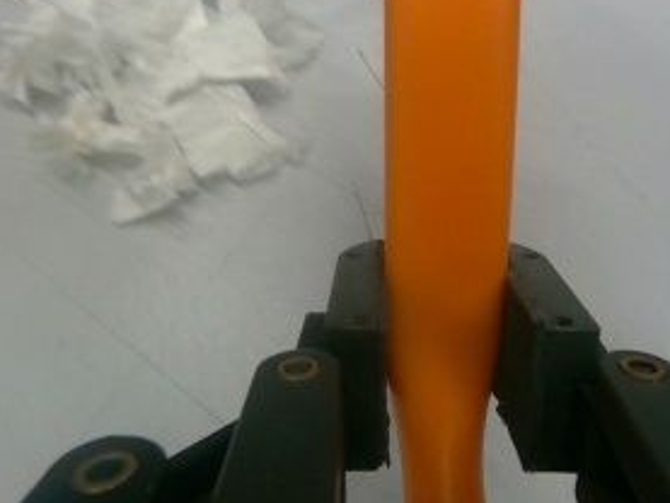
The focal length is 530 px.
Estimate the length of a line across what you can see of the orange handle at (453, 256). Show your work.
True size ≈ 2.0 cm
Edge pixels: (388, 256), (506, 256)
Size in the image = 506 − 388 = 118 px
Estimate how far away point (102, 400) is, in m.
0.179
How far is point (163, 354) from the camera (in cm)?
18.3
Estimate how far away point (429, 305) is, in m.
0.090
